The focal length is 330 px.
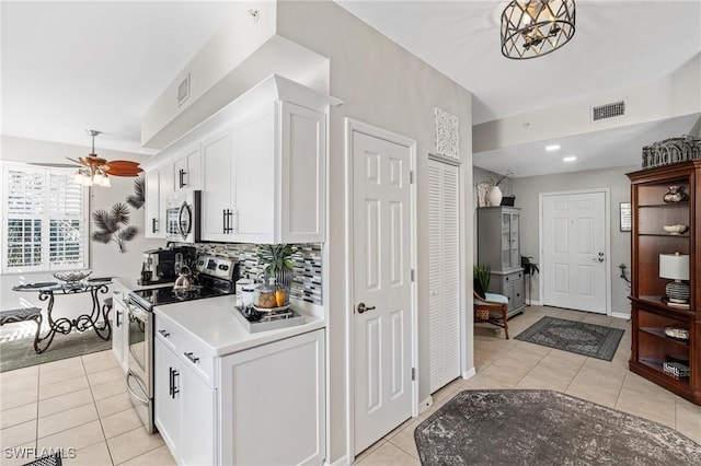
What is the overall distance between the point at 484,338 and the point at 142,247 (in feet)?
17.7

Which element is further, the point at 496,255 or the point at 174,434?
the point at 496,255

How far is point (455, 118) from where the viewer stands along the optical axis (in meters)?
3.05

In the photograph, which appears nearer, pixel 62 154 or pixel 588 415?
pixel 588 415

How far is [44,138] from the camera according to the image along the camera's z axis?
464 centimetres

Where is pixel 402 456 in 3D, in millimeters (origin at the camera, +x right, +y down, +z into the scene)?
(337, 1450, 2123)

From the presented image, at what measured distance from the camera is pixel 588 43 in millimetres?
2473

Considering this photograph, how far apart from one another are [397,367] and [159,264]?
2.67 m

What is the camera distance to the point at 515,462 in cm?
208

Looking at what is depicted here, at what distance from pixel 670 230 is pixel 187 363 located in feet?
14.2

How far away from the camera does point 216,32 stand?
89.9 inches

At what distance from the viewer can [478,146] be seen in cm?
434

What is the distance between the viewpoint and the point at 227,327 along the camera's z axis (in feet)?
6.09

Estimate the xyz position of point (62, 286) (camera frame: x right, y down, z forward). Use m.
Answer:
(-3.55, 0.66, 4.05)

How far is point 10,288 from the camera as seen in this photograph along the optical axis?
4.39 metres

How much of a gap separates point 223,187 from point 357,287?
1.14 metres

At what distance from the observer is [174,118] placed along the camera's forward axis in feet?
9.78

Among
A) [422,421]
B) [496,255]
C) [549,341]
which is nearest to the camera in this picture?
[422,421]

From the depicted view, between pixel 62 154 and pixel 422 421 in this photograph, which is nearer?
pixel 422 421

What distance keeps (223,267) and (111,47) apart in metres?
1.91

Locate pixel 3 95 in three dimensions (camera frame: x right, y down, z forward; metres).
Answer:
(-3.46, -1.37, 3.27)

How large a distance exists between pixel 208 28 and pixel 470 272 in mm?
3051

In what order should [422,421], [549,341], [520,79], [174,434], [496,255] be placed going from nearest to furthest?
[174,434] → [422,421] → [520,79] → [549,341] → [496,255]
